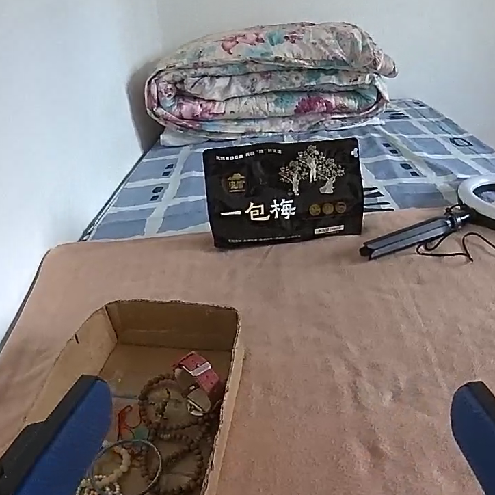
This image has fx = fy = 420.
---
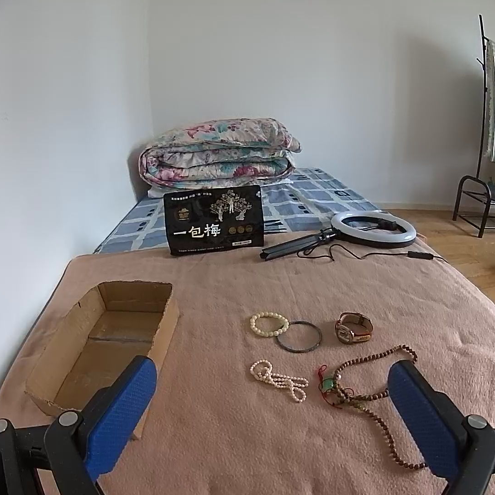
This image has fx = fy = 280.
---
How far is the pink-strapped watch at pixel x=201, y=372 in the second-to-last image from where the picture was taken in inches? 13.9 inches
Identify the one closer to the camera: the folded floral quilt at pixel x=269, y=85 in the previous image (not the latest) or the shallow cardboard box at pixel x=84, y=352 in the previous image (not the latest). The shallow cardboard box
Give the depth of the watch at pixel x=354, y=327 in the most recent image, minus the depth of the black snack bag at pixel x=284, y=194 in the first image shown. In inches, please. -7.3 inches
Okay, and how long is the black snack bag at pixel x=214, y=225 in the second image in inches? 9.3 inches
